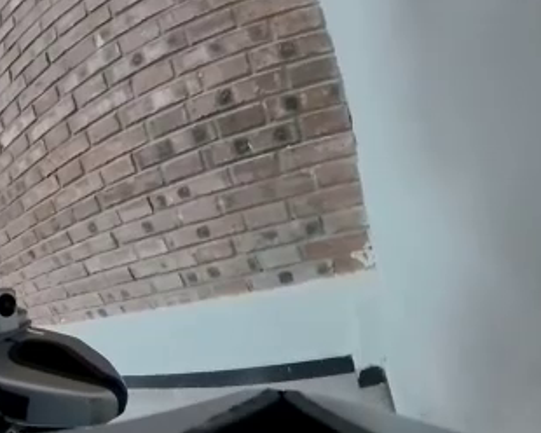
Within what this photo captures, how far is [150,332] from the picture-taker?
0.825 m

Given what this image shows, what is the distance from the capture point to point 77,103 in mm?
638

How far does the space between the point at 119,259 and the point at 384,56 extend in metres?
0.848

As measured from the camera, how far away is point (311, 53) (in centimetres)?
54.4

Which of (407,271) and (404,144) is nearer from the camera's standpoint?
(404,144)

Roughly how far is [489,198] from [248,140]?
1.758ft

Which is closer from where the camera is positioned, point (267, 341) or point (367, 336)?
point (367, 336)

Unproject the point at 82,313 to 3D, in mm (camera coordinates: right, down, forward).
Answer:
(-754, 357, 881)

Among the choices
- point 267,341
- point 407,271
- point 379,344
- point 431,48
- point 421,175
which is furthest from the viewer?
point 267,341

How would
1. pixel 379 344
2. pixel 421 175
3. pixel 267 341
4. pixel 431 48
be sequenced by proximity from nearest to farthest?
pixel 431 48, pixel 421 175, pixel 379 344, pixel 267 341

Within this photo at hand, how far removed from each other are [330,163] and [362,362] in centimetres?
54.4

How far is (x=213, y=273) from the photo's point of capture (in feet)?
2.443

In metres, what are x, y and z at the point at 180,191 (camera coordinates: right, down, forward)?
(-0.234, -0.069, 0.680)

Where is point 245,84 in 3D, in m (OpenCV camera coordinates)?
(-0.058, -0.300, 0.582)

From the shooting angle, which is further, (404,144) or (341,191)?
(341,191)

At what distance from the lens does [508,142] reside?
12.2cm

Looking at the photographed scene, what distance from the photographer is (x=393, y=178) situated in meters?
0.368

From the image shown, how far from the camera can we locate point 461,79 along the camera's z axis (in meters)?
0.152

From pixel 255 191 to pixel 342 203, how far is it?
21.6 centimetres

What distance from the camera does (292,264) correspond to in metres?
0.704

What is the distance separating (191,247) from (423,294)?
59.9cm

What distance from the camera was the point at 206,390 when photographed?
0.831 m

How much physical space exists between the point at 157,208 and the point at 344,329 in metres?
0.627
